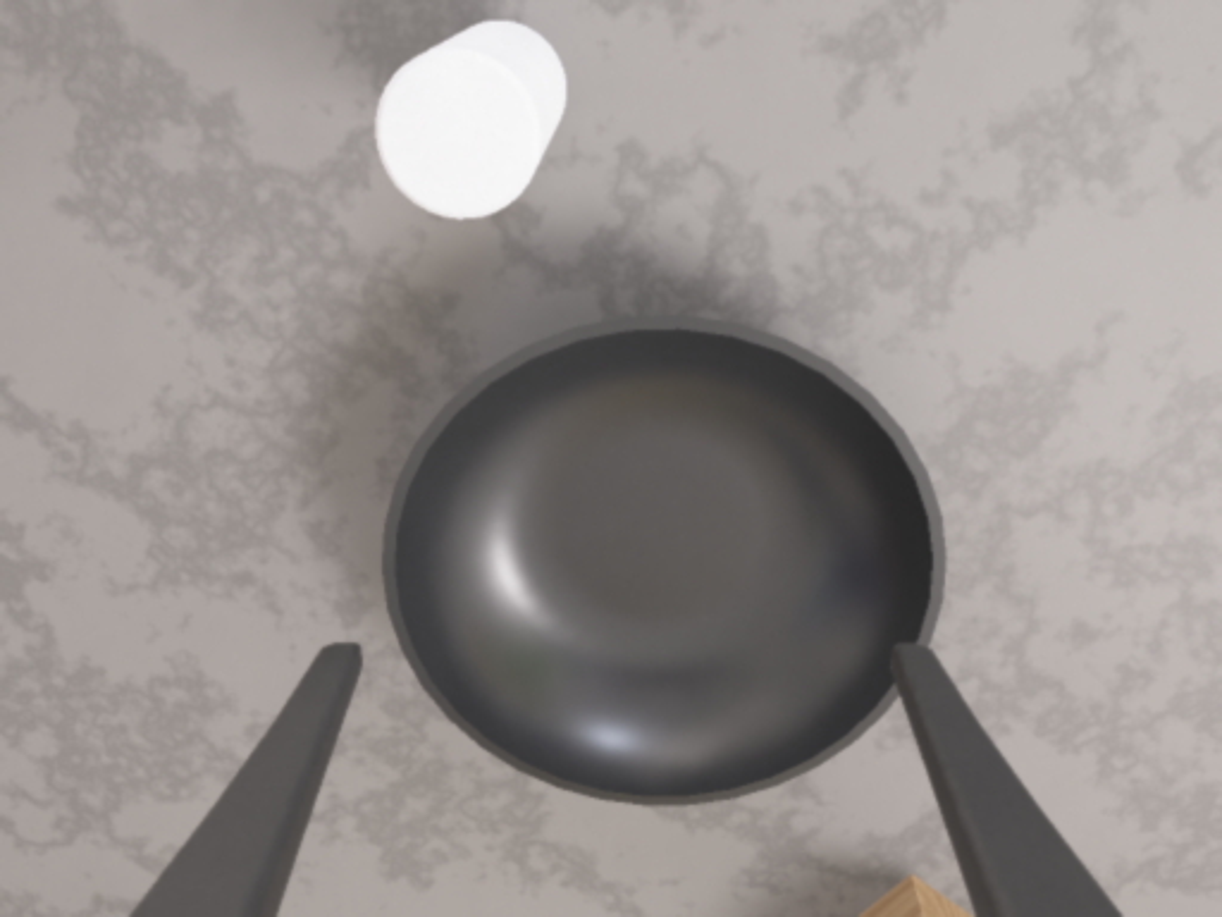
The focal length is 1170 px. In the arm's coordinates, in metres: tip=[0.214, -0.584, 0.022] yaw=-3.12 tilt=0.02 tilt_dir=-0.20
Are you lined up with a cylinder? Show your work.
Cylinder: pixel (471, 118)
Going straight down, the gripper lands at: (637, 360)
Offset right in the picture ≈ -0.027 m
Offset up in the picture ≈ 0.062 m
Picture right, in the arm's axes = (cos(yaw), sin(yaw)) = (cos(-3.12), sin(-3.12)) = (-1.000, -0.022)
Picture up, in the arm's axes = (-sin(yaw), cos(yaw)) = (0.022, -1.000)
Move = offset right × picture right + offset up × picture up = -0.027 × (-1.000, -0.022) + 0.062 × (0.022, -1.000) = (0.028, -0.061) m
Target = tip + move = (0.214, -0.584) + (0.028, -0.061) = (0.242, -0.645) m
Length of the move = √(0.028² + (-0.061)²) = 0.067 m
Lined up (within 0.02 m)? 0.067 ≥ 0.02, so no
